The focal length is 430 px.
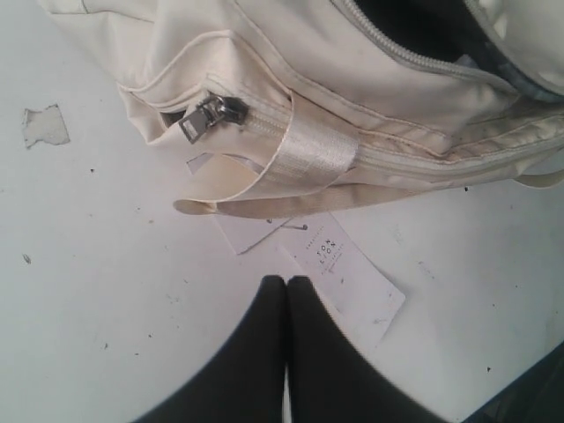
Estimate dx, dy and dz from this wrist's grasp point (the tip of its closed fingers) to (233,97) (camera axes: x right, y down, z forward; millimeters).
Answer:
(-17, -63, 23)

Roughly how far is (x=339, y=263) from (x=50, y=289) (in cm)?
18.4

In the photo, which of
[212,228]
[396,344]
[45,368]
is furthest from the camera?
[396,344]

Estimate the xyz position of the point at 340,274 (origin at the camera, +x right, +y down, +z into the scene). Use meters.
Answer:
(0.042, 0.059, 0.310)

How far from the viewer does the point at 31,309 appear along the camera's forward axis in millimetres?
197

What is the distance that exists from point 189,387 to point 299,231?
22.8 cm

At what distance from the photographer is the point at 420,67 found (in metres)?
0.140

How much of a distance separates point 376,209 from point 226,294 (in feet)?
0.489

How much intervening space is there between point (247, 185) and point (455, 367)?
283 mm

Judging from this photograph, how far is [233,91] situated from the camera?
0.464 ft

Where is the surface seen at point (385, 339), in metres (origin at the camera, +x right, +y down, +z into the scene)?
(0.077, 0.109, 0.321)

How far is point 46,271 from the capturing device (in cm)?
20.3

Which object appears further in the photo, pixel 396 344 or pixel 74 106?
pixel 396 344

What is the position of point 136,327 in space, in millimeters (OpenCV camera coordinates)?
(-73, 68, 219)

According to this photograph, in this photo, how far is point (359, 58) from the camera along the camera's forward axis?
14.0 centimetres

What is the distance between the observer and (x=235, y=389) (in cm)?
6.7

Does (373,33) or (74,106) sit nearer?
(373,33)

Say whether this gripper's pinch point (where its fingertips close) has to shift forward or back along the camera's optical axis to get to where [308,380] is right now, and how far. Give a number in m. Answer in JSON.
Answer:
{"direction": "back", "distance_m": 0.049}

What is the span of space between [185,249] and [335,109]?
129 millimetres

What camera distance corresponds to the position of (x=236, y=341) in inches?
3.27

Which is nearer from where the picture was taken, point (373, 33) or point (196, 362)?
point (373, 33)

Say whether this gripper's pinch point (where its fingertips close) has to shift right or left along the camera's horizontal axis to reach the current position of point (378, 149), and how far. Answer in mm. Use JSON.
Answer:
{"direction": "right", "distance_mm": 35}

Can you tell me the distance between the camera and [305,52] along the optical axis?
140 mm

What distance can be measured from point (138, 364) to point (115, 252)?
0.057 metres

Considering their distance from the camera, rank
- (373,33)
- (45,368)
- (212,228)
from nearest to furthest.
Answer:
(373,33) → (45,368) → (212,228)

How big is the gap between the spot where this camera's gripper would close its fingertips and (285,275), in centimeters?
16.1

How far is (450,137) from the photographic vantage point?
177mm
